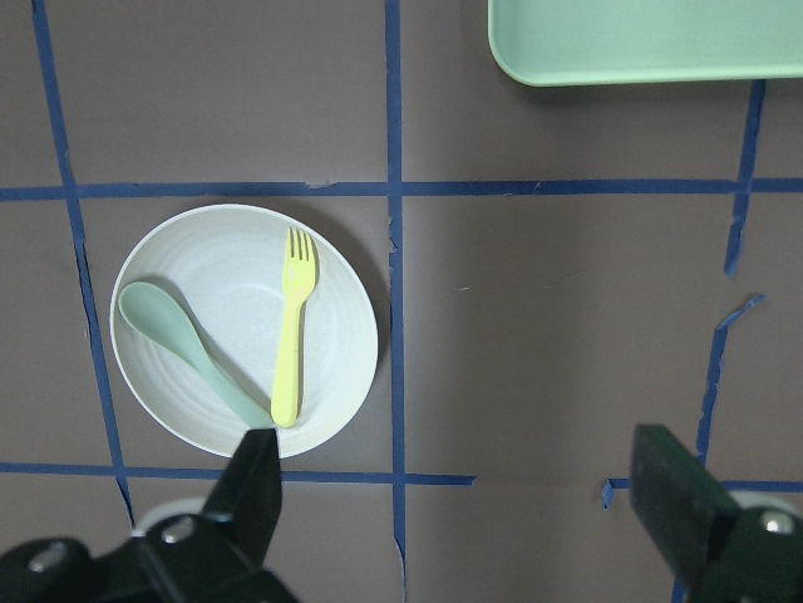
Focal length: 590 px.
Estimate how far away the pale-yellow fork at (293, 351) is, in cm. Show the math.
True span ≈ 15.3 cm
Opposite edges: (287, 428), (303, 232)
Span in pixels = √((303 - 287)² + (428 - 232)²) = 197 px
Depth = focal length · true span / span in pixels = 590 · 15.3 / 197 = 45.8 cm
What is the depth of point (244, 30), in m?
0.39
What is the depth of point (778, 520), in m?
0.10
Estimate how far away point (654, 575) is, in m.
0.49
